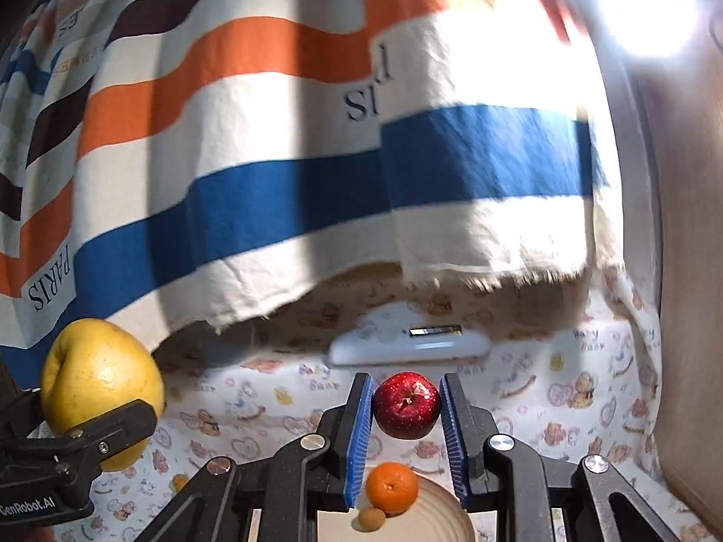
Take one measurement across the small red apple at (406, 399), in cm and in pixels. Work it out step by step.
Physical size ~ 2.5 cm
Endpoints: (406, 371), (406, 439)
Size in the image = 439 - 371 = 68 px
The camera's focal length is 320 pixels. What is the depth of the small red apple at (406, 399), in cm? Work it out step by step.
Distance = focal length * physical size / size in the image = 320 * 2.5 / 68 = 11.8 cm
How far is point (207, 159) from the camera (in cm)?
17.5
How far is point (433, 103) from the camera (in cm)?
17.3
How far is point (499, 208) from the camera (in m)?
0.186
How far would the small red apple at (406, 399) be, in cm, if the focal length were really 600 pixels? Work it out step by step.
Distance = focal length * physical size / size in the image = 600 * 2.5 / 68 = 22.1 cm
